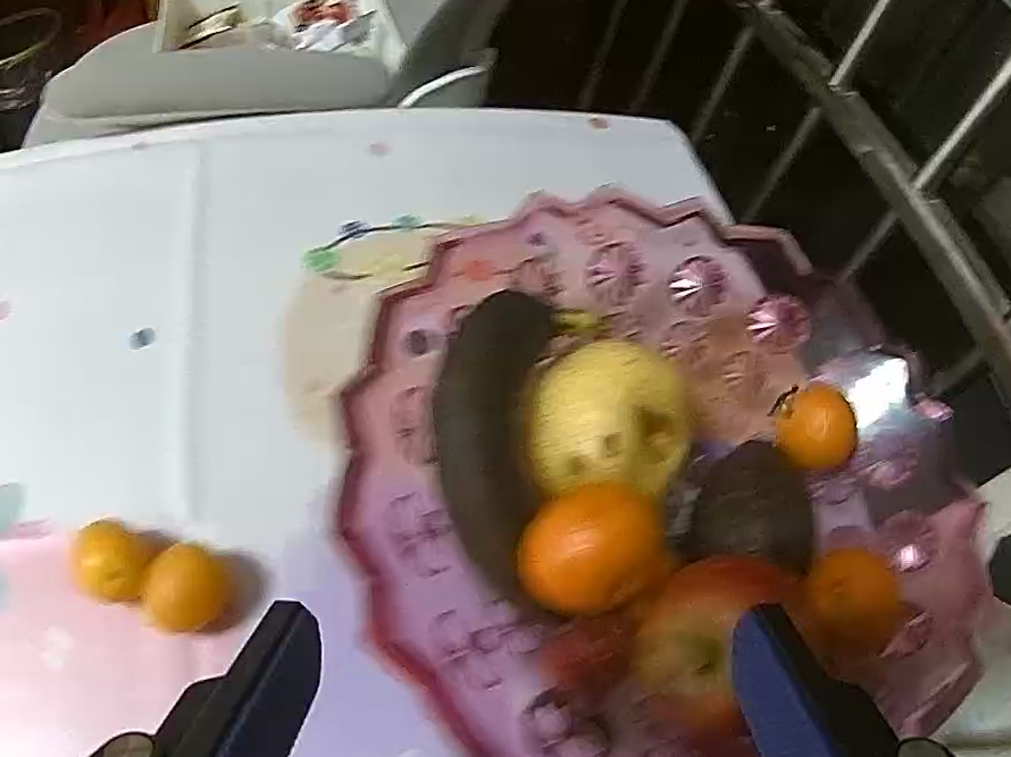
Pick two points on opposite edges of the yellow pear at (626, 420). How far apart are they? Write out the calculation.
Real span ≈ 7.0 cm
Endpoints: (525, 415), (697, 424)
Span in pixels = √((697 − 525)² + (424 − 415)²) = 172 px
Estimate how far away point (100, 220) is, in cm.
32.2
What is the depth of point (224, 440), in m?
0.28
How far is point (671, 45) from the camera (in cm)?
63.6
